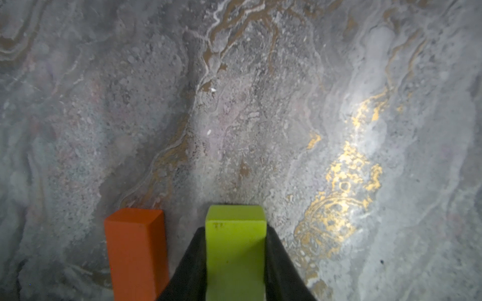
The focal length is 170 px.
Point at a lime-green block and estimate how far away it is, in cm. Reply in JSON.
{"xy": [235, 224], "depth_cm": 7.8}
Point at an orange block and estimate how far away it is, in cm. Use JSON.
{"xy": [134, 227], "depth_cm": 8.9}
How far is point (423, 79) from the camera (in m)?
0.073
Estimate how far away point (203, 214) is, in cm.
9.7
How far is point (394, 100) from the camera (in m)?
0.076
